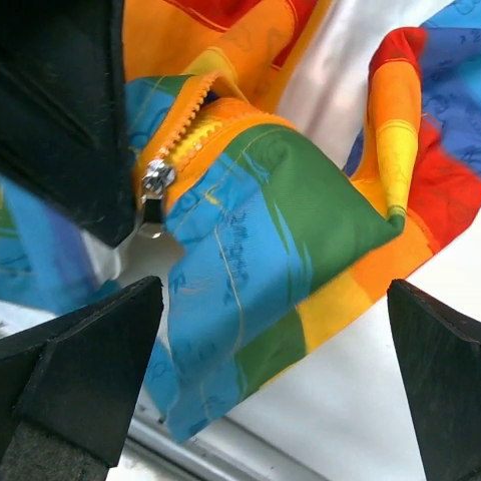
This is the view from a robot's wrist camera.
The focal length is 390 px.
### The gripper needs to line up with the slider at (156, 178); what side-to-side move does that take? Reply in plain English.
0.041 m to the left to line up with the slider at (156, 178).

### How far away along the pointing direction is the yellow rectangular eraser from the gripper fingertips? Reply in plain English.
The camera can't see the yellow rectangular eraser from here.

